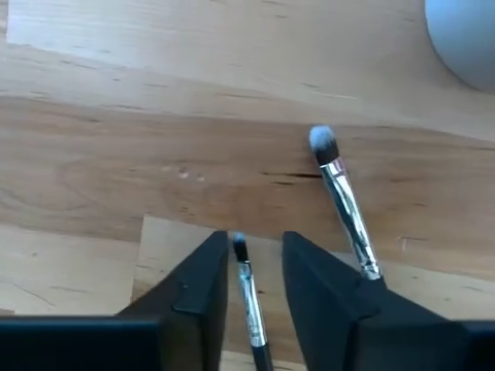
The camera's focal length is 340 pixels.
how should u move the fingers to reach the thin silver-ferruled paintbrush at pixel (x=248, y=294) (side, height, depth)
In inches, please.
0.1 inches to the left, then 0.6 inches down, then 0.1 inches back
